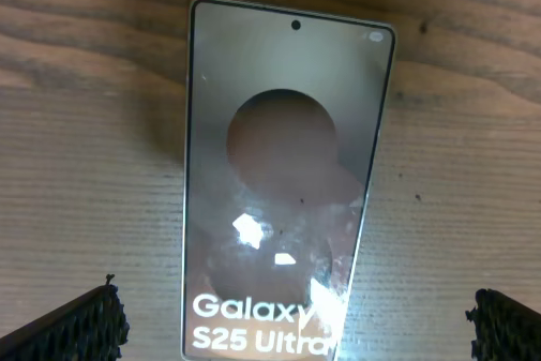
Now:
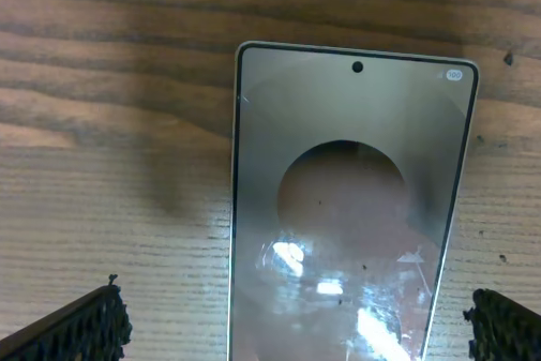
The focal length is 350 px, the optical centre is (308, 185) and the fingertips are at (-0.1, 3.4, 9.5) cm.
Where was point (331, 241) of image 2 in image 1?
[274, 179]
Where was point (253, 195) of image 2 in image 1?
[205, 138]
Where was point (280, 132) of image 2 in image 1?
[228, 80]
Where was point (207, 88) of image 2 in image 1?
[163, 38]
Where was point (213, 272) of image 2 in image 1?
[169, 208]
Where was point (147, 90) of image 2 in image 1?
[106, 36]
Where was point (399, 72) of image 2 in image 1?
[330, 32]
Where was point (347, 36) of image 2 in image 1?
out of view
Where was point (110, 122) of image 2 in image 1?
[71, 65]
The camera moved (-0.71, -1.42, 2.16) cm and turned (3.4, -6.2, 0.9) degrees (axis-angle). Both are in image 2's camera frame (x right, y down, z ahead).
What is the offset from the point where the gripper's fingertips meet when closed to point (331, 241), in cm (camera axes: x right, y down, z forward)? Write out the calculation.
Same point in image 1: (274, 179)
Lens distortion: small
Corrected for the turn = (274, 179) rotated by (-3.4, 6.2, -0.9) degrees = (312, 200)
Disparity in y = 200 − 241 = -41 px
Pixels from centre = 200 − 185 = 15 px
Depth = (focal length × move down − pixels from centre × move ahead) / disparity = (350 × (-1.42) − 15 × 2.16) / (-41) = (-497 − 32.4) / (-41) = -529.4 / (-41) = 12.9 cm
Right of the camera = (x − centre x) × depth / focal length = (331 − 308) × 12.9 / 350 = 0.8 cm
Down from the camera = (y − centre y) × depth / focal length = (241 − 185) × 12.9 / 350 = 2.1 cm
Offset = (right, down, depth) − fingertips = (0.8, 2.1, 12.9) − (-0.1, 3.4, 9.5) = (0.9, -1.3, 3.4) cm
If I closed now, would that point be between the fingertips? no
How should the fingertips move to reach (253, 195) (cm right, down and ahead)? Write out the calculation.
Same point in image 1: (205, 138)
Lens distortion: small
Corrected for the turn = (205, 138) rotated by (-3.4, 6.2, -0.9) degrees = (245, 161)
Disparity in y = 161 − 195 = -34 px
Pixels from centre = 161 − 185 = -24 px
Depth = (focal length × move down − pixels from centre × move ahead) / disparity = (350 × (-1.42) − (-24) × 2.16) / (-34) = (-497 − (-51.84)) / (-34) = -445.16 / (-34) = 13.1 cm
Right of the camera = (x − centre x) × depth / focal length = (253 − 308) × 13.1 / 350 = -2.1 cm
Down from the camera = (y − centre y) × depth / focal length = (195 − 185) × 13.1 / 350 = 0.4 cm
Offset = (right, down, depth) − fingertips = (-2.1, 0.4, 13.1) − (-0.1, 3.4, 9.5) = (-2.0, -3.0, 3.6) cm
If I closed now, would that point be between the fingertips? no
